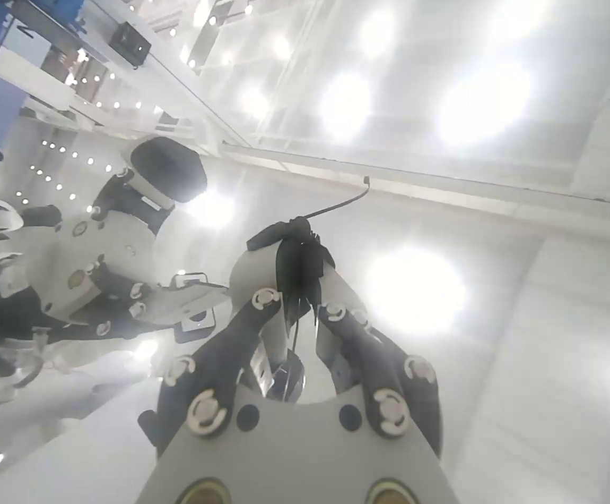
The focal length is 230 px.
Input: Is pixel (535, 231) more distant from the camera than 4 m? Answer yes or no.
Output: no
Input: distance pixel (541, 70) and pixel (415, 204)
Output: 1.39 m or so.
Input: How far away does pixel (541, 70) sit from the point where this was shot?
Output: 1.92 m or so.
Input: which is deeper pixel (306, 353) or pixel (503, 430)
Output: That would be pixel (306, 353).
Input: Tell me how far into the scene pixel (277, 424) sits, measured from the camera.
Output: It's 0.07 m away.
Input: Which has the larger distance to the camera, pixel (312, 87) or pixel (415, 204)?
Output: I think pixel (312, 87).
